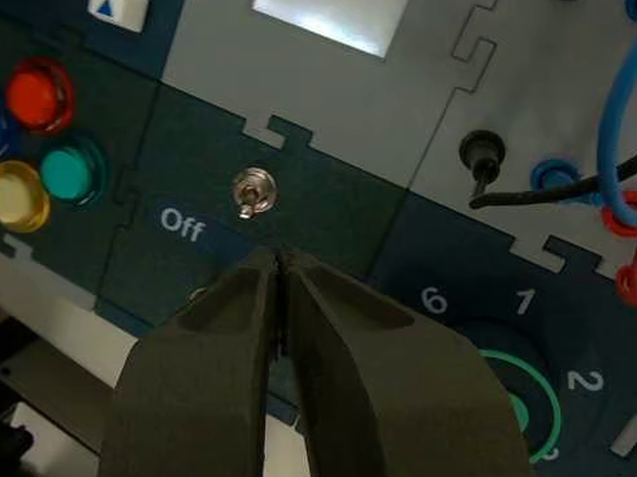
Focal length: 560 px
camera to the switch distance pls
[centimetres] Answer in JSON.
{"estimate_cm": 20.6}

From this photo, how wide is the switch in centimetres? Answer in JSON.
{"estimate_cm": 1.8}

